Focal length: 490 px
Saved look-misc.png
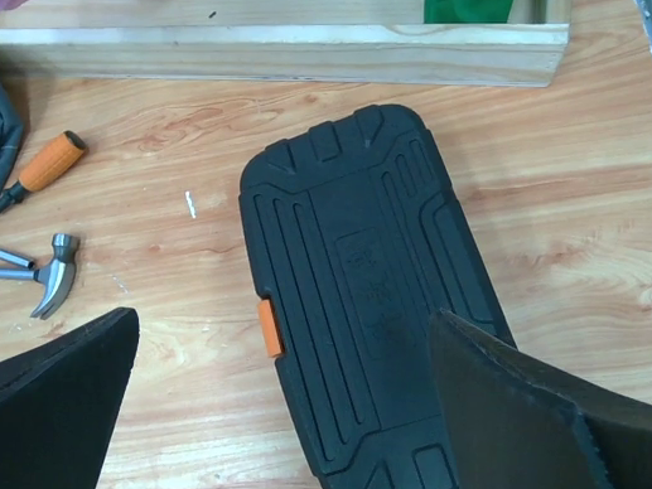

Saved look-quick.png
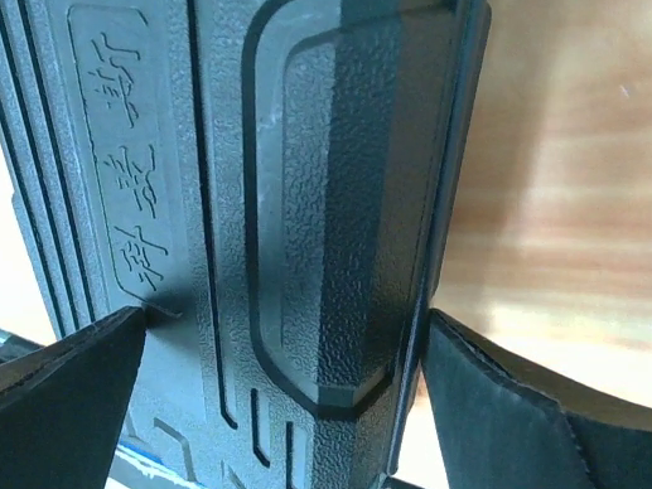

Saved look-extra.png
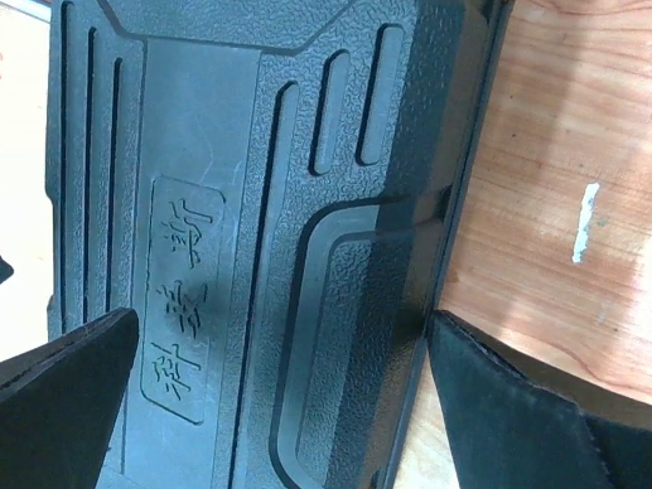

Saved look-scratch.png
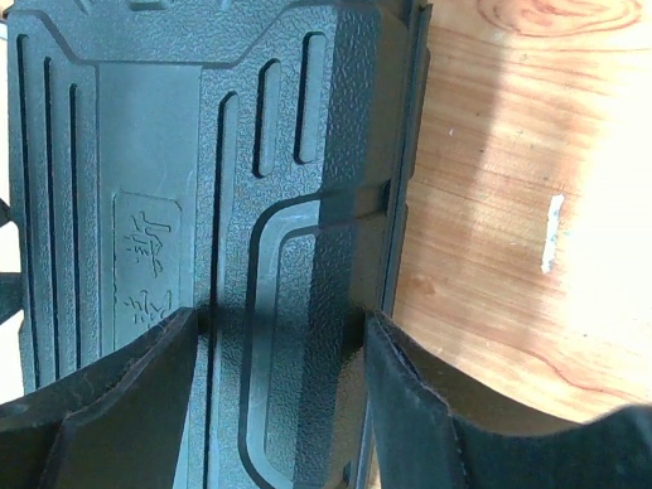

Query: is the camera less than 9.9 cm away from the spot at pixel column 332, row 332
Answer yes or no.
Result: No
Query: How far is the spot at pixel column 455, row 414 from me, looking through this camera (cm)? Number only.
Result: 7.2
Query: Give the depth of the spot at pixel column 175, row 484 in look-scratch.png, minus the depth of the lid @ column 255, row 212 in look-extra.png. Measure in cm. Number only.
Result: 2.6
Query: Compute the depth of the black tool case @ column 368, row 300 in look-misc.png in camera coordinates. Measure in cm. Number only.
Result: 30.0
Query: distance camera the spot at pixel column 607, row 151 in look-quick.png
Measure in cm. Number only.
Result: 12.6
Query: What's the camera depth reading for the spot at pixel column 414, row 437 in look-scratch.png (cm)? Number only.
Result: 8.4
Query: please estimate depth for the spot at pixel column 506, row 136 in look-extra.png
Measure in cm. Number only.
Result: 16.6
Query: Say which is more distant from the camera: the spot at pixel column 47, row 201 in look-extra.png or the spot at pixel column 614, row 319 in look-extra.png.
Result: spot at pixel column 47, row 201 in look-extra.png
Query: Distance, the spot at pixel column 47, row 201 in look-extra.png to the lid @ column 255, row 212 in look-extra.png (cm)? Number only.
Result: 20.3
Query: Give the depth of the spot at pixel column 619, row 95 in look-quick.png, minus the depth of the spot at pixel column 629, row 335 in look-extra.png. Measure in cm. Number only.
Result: -4.0
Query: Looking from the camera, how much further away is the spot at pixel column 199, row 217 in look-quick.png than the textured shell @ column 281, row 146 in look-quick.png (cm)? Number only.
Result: 2.2
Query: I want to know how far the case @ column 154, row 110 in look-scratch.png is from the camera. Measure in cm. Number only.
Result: 14.1
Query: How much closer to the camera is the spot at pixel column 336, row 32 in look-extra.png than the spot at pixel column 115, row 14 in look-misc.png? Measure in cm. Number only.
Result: 35.7
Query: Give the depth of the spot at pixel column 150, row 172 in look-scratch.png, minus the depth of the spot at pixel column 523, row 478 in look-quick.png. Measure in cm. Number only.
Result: 6.2
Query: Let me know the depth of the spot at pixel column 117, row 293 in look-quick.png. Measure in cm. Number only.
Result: 15.0
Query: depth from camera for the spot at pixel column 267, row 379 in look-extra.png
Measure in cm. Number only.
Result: 14.4
